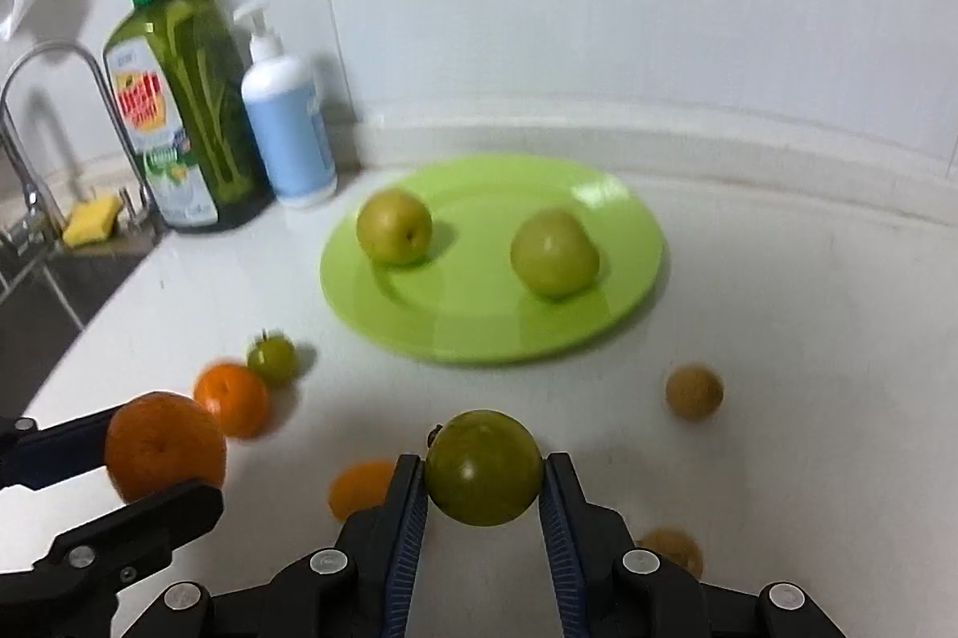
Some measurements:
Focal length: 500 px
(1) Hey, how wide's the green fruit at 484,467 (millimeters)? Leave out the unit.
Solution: 28
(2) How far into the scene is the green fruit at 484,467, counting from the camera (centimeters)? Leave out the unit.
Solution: 10.7
